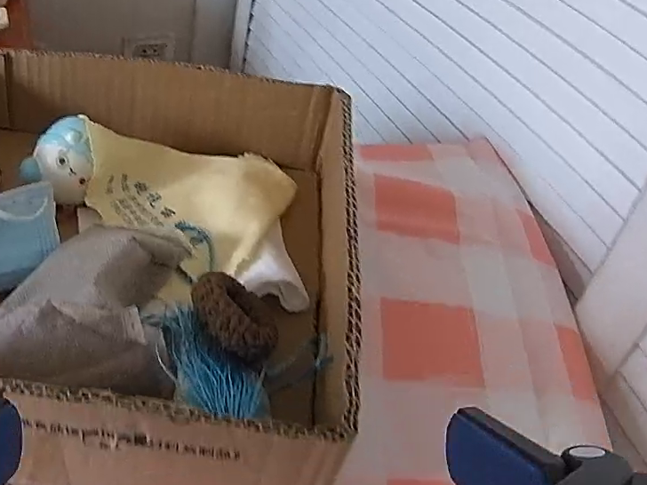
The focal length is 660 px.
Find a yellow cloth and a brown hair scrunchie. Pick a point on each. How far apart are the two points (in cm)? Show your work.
Yellow cloth: pixel (142, 186), depth ≈ 37.0 cm
Brown hair scrunchie: pixel (231, 314), depth ≈ 25.8 cm
Difference in the image plane ≈ 8.0 cm
Depth difference = 37.0 - 25.8 = 11.2 cm
Total distance = √(difference in the image plane² + depth difference²) = √(8.0² + 11.2²) = 13.8 cm
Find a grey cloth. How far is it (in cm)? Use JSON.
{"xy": [68, 326], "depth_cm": 24.1}
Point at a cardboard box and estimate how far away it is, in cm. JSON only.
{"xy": [113, 450], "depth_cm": 21.3}
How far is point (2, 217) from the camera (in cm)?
27.6
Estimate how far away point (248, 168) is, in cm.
37.0
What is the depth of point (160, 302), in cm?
29.7
